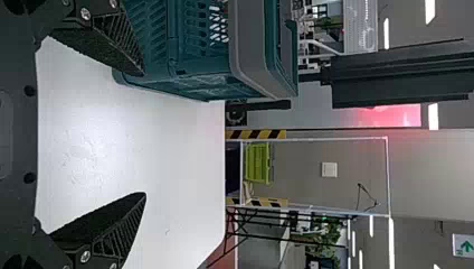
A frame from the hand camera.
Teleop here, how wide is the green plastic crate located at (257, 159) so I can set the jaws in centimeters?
21.2
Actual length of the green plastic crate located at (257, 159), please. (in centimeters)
30.8
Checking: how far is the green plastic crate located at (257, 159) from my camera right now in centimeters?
198.4
